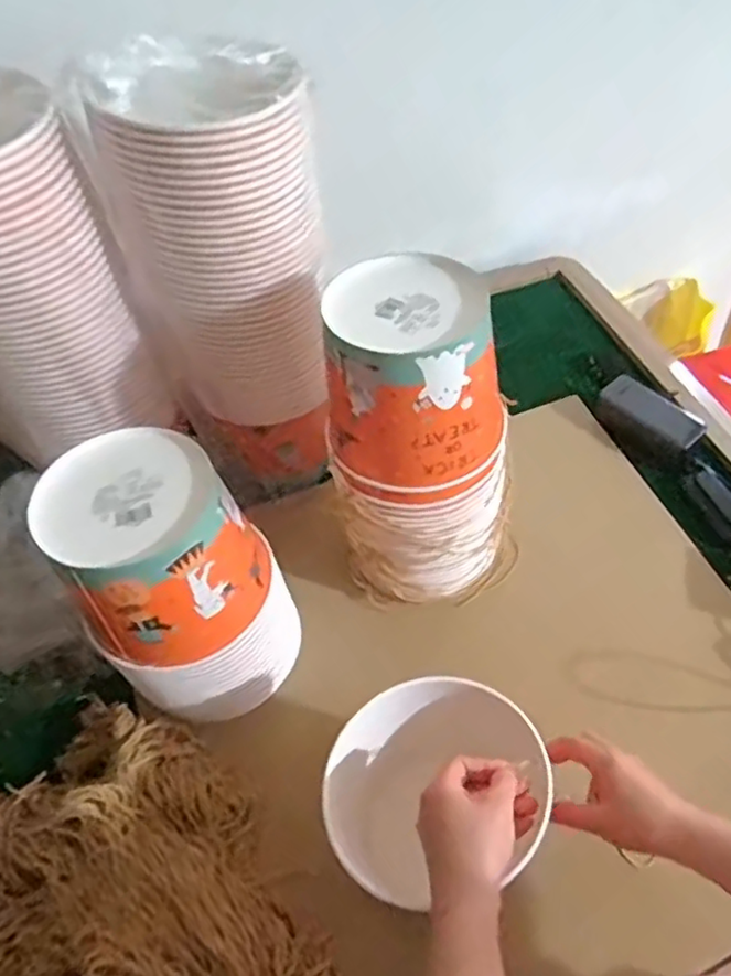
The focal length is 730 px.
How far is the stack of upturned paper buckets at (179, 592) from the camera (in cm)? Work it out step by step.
Edges: (79, 444), (256, 709)
Real span: about 27.6 cm
Apparent span = sqrt((256 - 79)^2 + (709 - 444)^2) = 319 px
Distance = focal length * real span / apparent span = 730 * 27.6 / 319 = 63.2 cm
